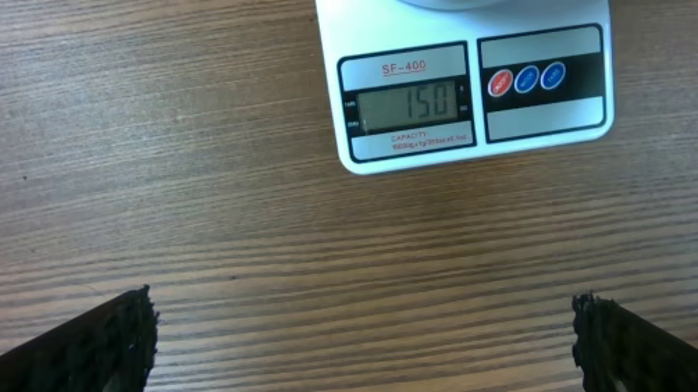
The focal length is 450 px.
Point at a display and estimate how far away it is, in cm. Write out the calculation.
Position in the image: (412, 104)
Edge pixels: (359, 113), (455, 99)
Span in the image = √((455 - 359)² + (113 - 99)²) = 97 px
Real span ≈ 5.1 cm
Depth = focal length × real span / span in the image = 450 × 5.1 / 97 = 23.7 cm
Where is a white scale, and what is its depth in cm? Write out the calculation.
Position in the image: (462, 84)
Edge pixels: (323, 43), (606, 1)
Span in the image = √((606 - 323)² + (43 - 1)²) = 286 px
Real span ≈ 15.0 cm
Depth = focal length × real span / span in the image = 450 × 15.0 / 286 = 23.6 cm
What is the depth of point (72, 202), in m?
0.249
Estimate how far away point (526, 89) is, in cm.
24.0
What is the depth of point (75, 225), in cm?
25.0
